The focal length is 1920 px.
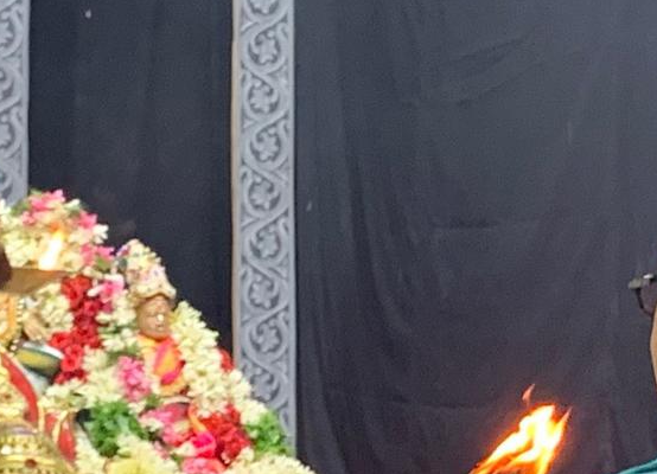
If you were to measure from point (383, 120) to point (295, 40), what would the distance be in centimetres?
59

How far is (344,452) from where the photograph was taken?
25.2 feet

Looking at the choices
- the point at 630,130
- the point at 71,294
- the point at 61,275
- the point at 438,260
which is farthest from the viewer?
the point at 438,260

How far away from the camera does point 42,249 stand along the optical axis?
399 cm

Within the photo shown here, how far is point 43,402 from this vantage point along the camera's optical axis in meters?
3.84

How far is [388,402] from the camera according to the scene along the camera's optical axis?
736 centimetres

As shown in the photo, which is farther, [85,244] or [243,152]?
[243,152]

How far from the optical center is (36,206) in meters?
4.10

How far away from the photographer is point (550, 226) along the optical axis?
6.36 metres

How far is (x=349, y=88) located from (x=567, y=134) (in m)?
1.58

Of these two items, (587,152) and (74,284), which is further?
(587,152)

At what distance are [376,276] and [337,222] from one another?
385 millimetres

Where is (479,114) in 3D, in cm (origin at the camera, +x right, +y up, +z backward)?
(53, 43, -682)

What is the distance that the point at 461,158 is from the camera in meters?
6.94

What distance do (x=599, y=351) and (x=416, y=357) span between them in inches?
49.7

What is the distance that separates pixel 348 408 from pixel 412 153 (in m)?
1.09

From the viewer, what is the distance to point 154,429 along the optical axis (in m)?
3.89

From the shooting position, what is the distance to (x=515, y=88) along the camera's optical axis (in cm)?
660

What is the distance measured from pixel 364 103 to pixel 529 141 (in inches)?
47.8

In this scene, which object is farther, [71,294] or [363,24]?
[363,24]

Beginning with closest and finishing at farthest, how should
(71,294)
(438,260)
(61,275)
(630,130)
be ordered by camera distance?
(61,275), (71,294), (630,130), (438,260)

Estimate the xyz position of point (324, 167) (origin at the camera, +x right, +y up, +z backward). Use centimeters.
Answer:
(-2, 28, -777)

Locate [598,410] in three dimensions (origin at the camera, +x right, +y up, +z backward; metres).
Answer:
(0.84, -0.54, -6.01)
